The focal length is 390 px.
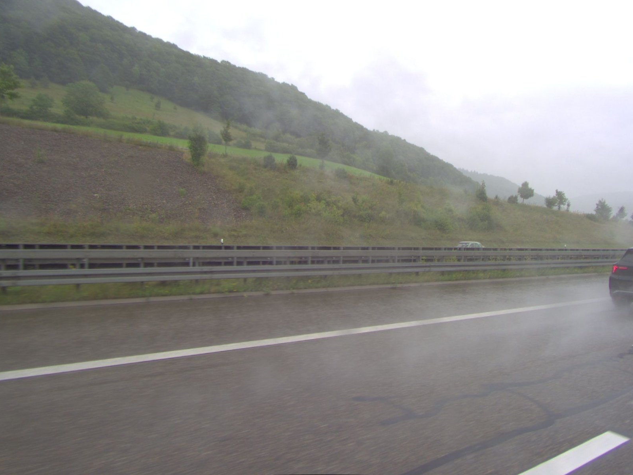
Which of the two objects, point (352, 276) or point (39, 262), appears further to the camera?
point (352, 276)

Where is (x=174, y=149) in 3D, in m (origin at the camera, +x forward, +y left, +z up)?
(49.59, 17.92, 10.71)

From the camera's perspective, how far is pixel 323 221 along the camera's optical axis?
40548mm

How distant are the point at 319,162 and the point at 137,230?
3493 cm

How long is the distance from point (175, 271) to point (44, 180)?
103 ft

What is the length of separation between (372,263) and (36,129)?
1791 inches

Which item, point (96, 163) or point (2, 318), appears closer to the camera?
point (2, 318)

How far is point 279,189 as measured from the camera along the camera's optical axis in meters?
46.3

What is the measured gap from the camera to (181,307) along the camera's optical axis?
9.90 m

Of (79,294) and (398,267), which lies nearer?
(79,294)

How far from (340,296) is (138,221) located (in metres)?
23.9

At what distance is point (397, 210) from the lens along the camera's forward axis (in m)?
50.9

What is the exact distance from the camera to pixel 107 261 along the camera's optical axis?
10694 millimetres

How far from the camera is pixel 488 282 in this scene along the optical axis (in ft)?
51.5

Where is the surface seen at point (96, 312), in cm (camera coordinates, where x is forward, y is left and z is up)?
(892, 499, -164)

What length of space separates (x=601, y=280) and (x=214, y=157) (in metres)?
46.7

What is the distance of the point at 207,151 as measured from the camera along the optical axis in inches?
2037

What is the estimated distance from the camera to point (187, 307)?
32.8 ft

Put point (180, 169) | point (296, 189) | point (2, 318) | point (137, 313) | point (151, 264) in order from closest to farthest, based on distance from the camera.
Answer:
point (2, 318)
point (137, 313)
point (151, 264)
point (180, 169)
point (296, 189)

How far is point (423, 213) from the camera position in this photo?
50.7m

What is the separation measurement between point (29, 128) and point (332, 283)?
45523 millimetres

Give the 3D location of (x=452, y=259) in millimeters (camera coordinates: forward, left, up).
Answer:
(14907, -5224, -825)

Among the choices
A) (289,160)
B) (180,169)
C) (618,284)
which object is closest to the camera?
(618,284)
